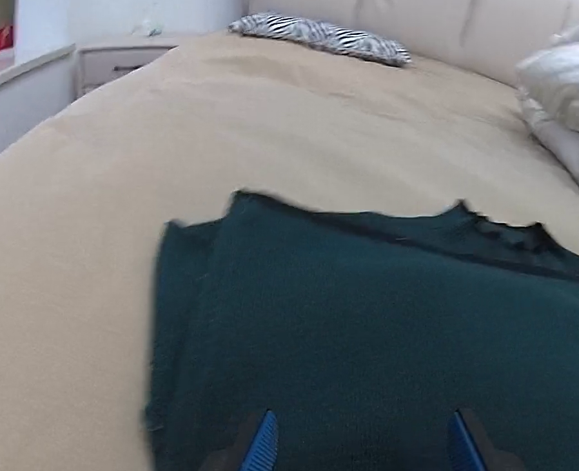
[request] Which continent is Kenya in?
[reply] Kenya is in Africa.
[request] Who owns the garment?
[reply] The photo can't tell me who owns it.
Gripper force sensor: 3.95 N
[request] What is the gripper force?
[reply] The gripper force is 3.95 N.
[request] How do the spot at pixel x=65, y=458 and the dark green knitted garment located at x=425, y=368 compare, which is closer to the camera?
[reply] the spot at pixel x=65, y=458
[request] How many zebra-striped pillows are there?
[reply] Just one
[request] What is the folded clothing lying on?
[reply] A beige bed
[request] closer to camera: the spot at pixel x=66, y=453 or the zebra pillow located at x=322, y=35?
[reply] the spot at pixel x=66, y=453
